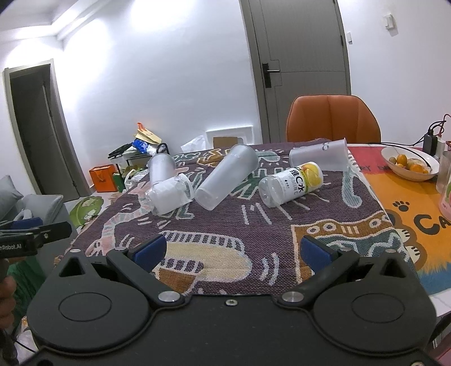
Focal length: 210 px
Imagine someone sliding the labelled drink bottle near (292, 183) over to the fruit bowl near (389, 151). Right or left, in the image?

right

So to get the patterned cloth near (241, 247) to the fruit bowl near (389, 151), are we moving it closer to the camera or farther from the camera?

farther

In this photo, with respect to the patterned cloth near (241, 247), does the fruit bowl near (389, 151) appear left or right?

right

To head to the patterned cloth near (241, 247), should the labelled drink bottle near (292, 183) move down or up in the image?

down

